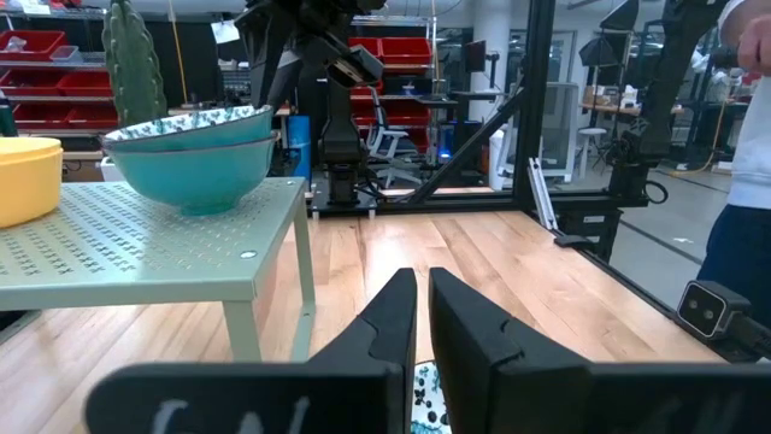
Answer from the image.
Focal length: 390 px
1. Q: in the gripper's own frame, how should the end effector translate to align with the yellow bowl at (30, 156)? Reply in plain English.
You point straight at the yellow bowl at (30, 156) after moving 26.5 cm to the left and 0.5 cm up.
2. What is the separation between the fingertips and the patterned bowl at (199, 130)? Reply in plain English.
Measured at the fingertips, my distance to the patterned bowl at (199, 130) is 20.3 cm.
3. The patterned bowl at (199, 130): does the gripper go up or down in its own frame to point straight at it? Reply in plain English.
To aim directly at the patterned bowl at (199, 130), the end effector must shift, in its own frame, up.
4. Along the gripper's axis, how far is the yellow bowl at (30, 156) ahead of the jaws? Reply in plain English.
The axial distance from the jaws to the yellow bowl at (30, 156) is 17.5 cm.
